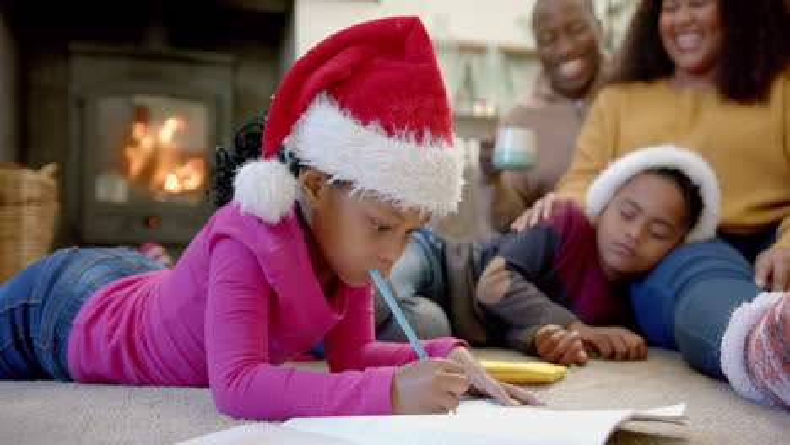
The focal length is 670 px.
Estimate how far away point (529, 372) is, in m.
0.816
